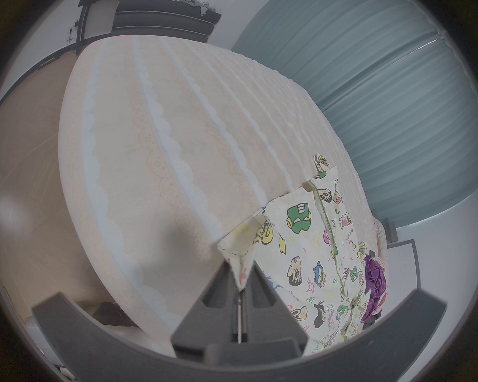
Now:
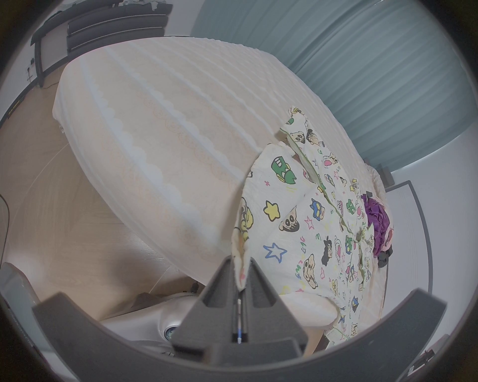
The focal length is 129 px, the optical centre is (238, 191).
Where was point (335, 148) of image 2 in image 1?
[350, 203]
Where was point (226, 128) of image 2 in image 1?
[233, 177]
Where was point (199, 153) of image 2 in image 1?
[182, 216]
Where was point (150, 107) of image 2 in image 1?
[139, 126]
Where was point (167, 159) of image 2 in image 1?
[134, 218]
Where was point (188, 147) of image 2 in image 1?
[169, 204]
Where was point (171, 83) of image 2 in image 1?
[180, 97]
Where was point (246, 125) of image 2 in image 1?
[261, 174]
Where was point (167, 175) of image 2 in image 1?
[129, 243]
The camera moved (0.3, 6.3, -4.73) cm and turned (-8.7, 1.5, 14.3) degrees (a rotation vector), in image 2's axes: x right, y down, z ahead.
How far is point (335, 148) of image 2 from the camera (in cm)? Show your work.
Match in image 1: (350, 203)
Lens distortion: too large to triangulate
Depth ≈ 47.5 cm
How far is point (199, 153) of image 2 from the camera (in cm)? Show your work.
Match in image 1: (182, 216)
Lens distortion: small
Corrected for the turn = (182, 216) rotated by (8.7, -1.5, -14.3) degrees = (185, 210)
Shift in y = 210 - 153 = 57 px
Pixels from centre = 210 - 191 = 19 px
Depth = (focal length · move down - pixels from centre · move ahead) / shift = (129 · 6.3 - 19 · (-4.73)) / 57 = (812.7 - (-89.87)) / 57 = 902.57 / 57 = 15.8 cm
